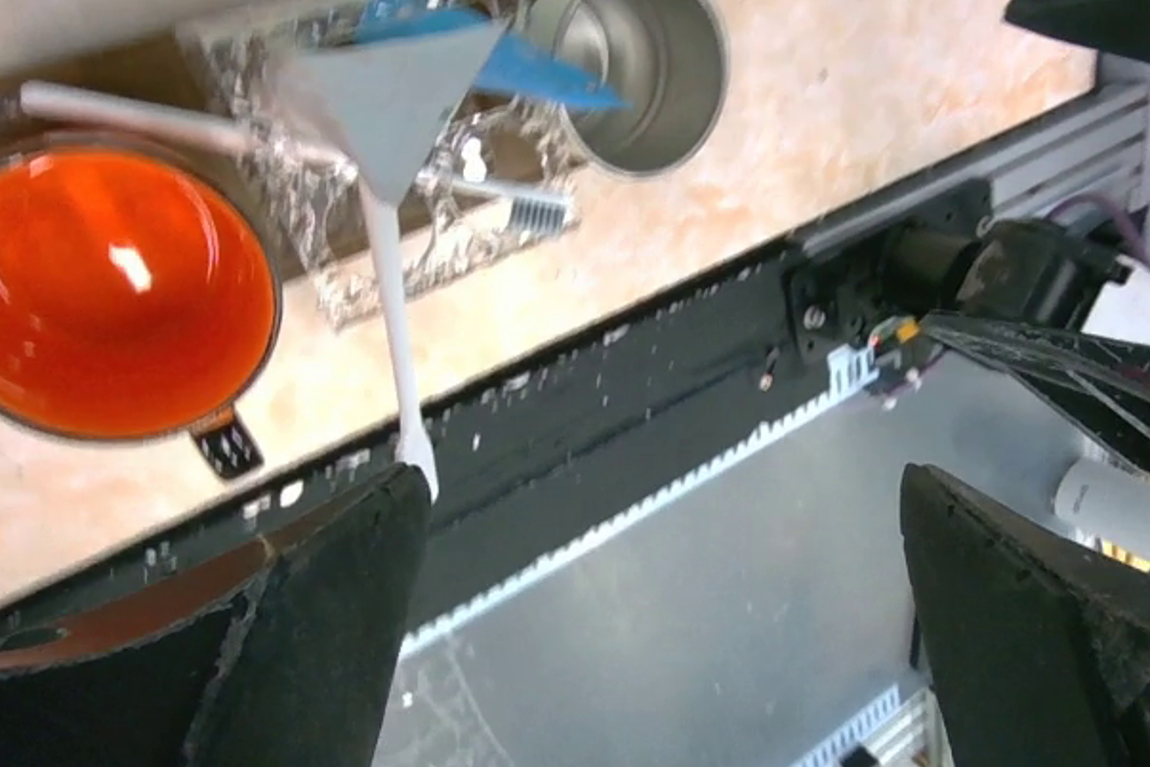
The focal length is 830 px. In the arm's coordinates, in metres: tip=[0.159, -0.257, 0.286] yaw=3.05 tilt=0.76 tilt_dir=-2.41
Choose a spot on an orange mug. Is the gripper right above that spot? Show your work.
Orange mug: pixel (98, 290)
Going straight down, the gripper lands at: (396, 299)
Error right in the picture ≈ -0.087 m
Error up in the picture ≈ 0.000 m
Picture right, in the arm's axes = (cos(yaw), sin(yaw)) = (cos(3.05), sin(3.05)) = (-0.996, 0.091)
Picture up, in the arm's axes = (-sin(yaw), cos(yaw)) = (-0.091, -0.996)
Move = error right · picture right + error up · picture up = -0.087 · (-0.996, 0.091) + 0.000 · (-0.091, -0.996) = (0.087, -0.008) m
Target = tip + move = (0.159, -0.257) + (0.087, -0.008) = (0.246, -0.265) m
Distance to move = √(0.087² + (-0.008)²) = 0.087 m
Lined up (within 0.02 m)? 0.087 ≥ 0.02, so no
